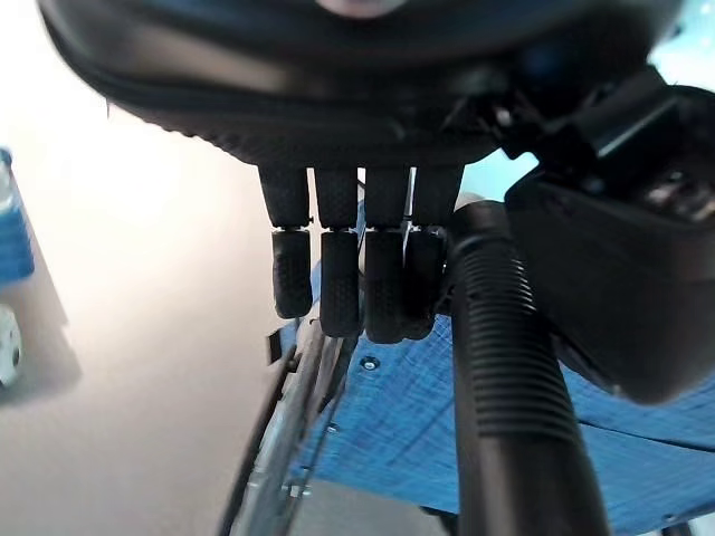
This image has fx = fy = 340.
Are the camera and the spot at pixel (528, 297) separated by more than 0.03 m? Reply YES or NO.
YES.

